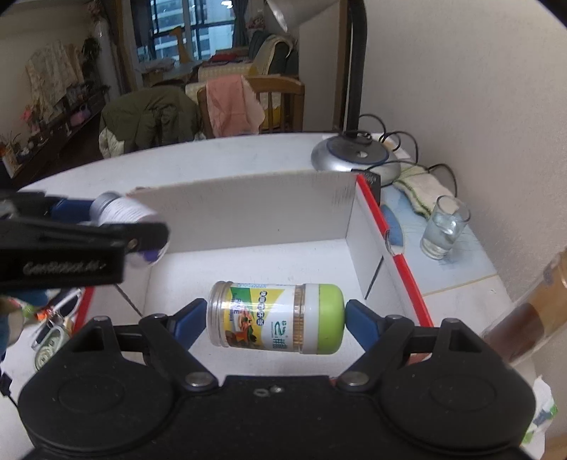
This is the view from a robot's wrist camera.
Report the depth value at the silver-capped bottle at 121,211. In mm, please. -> 155 millimeters.
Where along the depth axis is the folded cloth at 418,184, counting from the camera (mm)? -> 427 millimeters.
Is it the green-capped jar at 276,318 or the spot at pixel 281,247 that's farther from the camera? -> The spot at pixel 281,247.
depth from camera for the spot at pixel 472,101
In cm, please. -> 35.0 centimeters.
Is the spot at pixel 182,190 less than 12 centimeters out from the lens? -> No.
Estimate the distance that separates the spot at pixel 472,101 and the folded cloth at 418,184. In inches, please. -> 8.5 inches.
